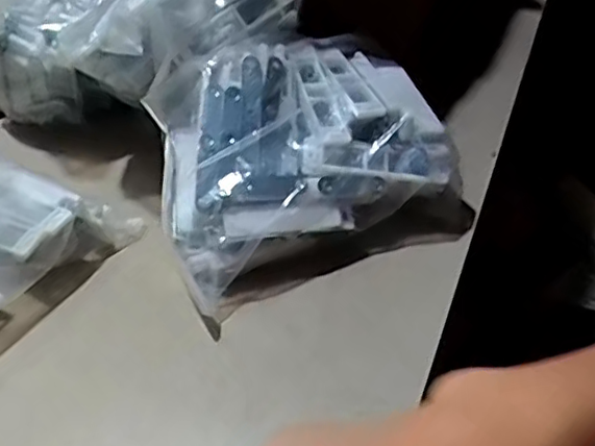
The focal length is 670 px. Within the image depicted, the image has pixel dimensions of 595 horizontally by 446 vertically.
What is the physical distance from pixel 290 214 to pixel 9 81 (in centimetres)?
26.8

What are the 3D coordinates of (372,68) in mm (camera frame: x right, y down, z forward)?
(52, -107, 466)

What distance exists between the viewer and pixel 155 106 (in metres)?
0.44

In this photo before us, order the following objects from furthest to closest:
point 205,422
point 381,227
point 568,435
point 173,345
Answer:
point 381,227, point 173,345, point 205,422, point 568,435

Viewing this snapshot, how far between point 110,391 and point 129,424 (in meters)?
0.02

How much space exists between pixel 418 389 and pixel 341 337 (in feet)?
0.19

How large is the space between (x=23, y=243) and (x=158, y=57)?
5.67 inches

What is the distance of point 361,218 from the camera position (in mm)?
427

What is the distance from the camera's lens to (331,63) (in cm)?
46.4

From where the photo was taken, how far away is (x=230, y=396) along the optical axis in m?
0.36

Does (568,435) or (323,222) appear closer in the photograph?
(568,435)

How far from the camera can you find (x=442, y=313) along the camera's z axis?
0.40 metres

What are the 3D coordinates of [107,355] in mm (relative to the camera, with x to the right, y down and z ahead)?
(-109, 76, 384)

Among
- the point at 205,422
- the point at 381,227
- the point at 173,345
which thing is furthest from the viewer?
the point at 381,227

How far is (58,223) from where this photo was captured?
0.41 metres

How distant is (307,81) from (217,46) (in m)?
0.06

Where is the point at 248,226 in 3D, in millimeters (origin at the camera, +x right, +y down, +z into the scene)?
(-29, 2, 404)

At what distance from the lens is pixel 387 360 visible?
1.233 feet

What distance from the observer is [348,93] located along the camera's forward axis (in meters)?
0.44

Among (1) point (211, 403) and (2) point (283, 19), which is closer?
(1) point (211, 403)

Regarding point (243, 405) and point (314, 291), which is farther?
point (314, 291)

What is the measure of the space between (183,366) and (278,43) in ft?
0.72

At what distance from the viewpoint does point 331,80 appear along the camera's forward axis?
450 millimetres
